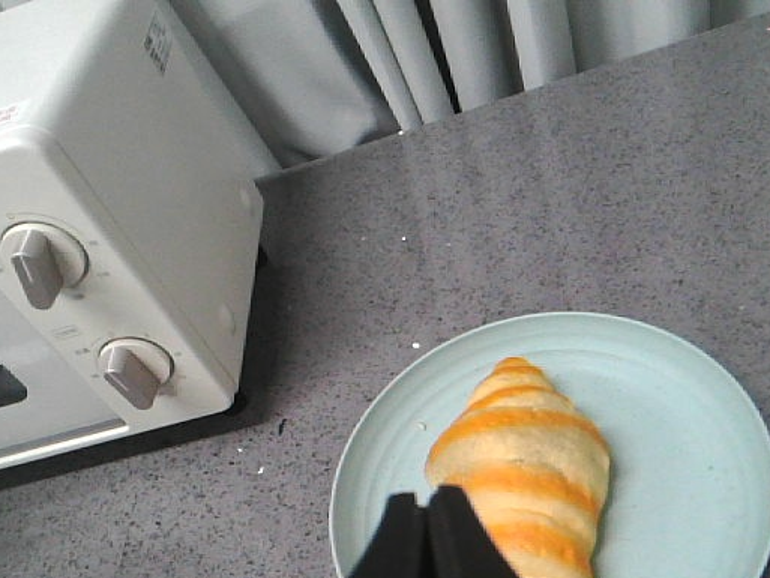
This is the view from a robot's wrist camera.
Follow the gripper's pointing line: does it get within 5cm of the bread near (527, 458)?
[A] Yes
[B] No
B
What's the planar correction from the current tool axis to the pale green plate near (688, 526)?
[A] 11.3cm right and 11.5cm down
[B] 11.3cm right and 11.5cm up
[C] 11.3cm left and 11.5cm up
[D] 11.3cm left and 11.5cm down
A
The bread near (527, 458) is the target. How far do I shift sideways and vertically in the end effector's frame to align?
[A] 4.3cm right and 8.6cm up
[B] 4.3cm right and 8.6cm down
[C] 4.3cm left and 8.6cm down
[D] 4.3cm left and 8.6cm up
B
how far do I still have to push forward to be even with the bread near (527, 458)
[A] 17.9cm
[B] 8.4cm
A
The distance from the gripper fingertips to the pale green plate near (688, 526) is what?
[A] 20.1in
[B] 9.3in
B
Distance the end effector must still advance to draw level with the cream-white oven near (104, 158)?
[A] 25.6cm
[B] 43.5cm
A
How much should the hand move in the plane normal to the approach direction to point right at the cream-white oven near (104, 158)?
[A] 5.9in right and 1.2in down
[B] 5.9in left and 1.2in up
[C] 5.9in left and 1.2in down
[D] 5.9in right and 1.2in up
B
